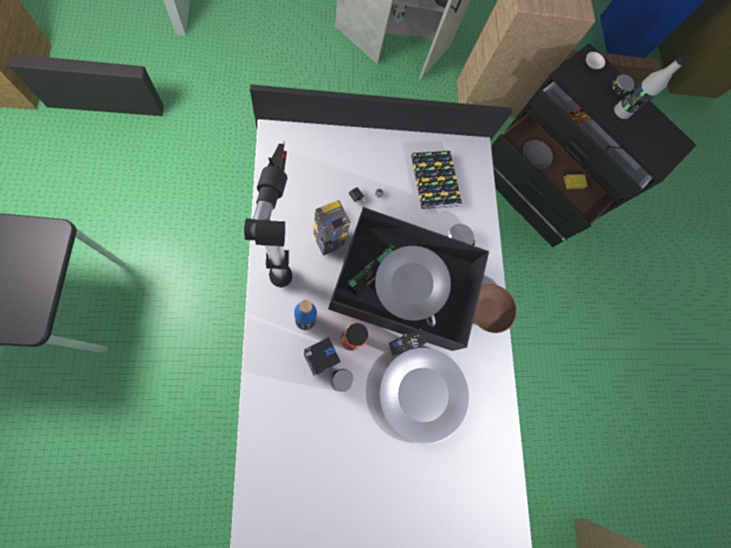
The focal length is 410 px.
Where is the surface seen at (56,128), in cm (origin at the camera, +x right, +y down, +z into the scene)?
(-148.4, -69.9, 198.6)

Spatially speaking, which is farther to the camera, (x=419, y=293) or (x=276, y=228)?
(x=419, y=293)

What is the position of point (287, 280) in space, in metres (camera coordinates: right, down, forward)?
(-0.228, 0.020, 1.209)

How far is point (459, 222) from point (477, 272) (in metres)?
0.208

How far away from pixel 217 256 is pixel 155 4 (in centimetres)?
148.5

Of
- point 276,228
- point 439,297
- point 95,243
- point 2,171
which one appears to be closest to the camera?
point 276,228

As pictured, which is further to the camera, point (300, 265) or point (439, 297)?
point (300, 265)

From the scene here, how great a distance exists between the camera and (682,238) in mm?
2352

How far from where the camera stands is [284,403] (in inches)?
45.41

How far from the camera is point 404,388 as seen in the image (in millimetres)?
1208

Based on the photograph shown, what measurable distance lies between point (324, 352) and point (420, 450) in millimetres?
436

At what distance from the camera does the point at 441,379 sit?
1.231 metres

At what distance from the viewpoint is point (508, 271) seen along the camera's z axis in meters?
2.139

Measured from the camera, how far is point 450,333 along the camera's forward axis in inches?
50.09

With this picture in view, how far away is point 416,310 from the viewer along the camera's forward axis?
117.4cm

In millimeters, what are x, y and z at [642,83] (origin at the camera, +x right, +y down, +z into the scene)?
(1095, -752, 1634)

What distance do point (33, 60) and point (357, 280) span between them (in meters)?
1.754

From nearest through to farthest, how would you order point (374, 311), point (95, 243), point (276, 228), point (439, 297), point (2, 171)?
point (276, 228) → point (439, 297) → point (374, 311) → point (95, 243) → point (2, 171)

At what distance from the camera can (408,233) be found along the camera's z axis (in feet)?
4.188

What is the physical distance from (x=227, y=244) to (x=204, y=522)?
1.177 m

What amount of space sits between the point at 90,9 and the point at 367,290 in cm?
224.3

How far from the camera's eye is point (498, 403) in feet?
4.073

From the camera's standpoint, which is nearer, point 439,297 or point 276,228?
point 276,228
